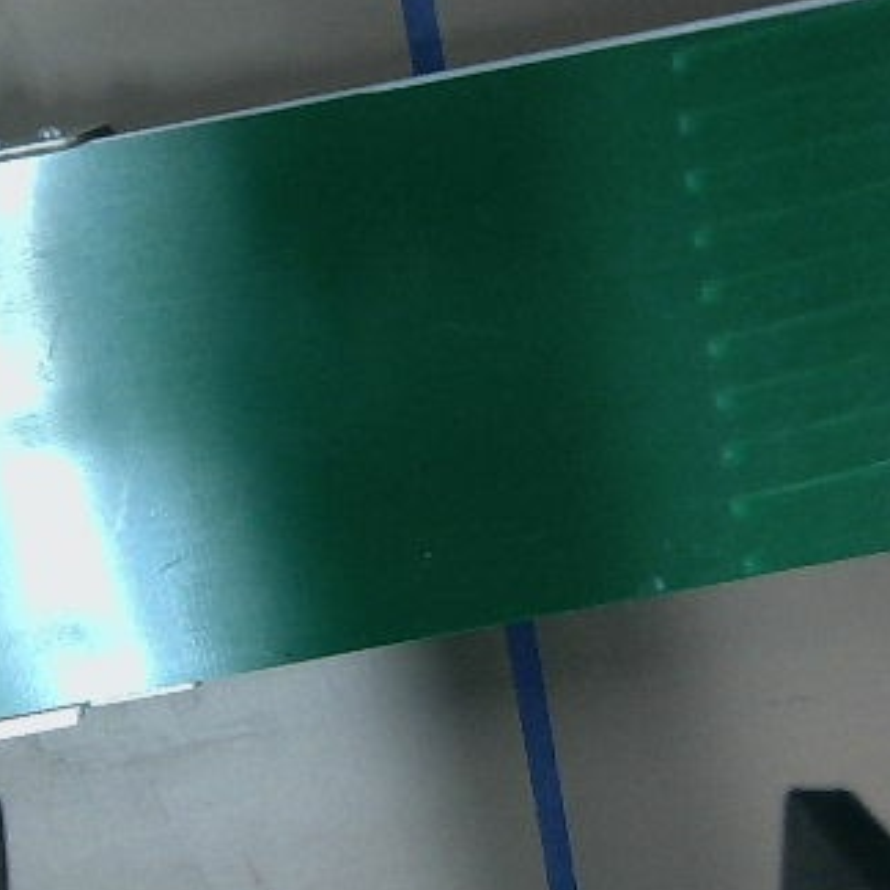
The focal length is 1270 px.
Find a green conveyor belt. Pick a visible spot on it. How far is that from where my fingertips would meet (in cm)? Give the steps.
Where the fingertips would meet: at (383, 823), depth ≈ 16.0 cm
Green conveyor belt: at (767, 292), depth ≈ 34.0 cm
Forward = object depth − fingertip depth = 34.0 − 16.0 = 18.0 cm
Right of the fingertips ≈ 11.6 cm
Down from the fingertips ≈ -7.7 cm
Total distance = √(forward² + right² + down²) = √(18.0² + 11.6² + (-7.7)²) = 22.8 cm
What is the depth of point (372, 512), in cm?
34.7
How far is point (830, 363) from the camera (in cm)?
34.4
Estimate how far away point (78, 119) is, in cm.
39.3
